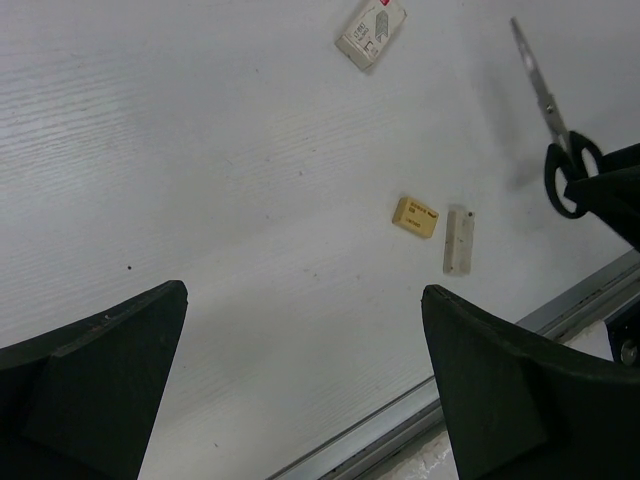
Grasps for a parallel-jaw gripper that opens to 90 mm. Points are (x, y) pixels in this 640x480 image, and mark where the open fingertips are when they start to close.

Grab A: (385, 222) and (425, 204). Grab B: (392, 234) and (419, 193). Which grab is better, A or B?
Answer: B

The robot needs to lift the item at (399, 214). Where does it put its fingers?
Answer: [[402, 244], [422, 194]]

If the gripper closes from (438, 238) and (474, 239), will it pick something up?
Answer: Yes

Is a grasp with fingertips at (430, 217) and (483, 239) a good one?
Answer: No

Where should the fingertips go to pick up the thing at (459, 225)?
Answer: [[437, 242], [475, 244]]

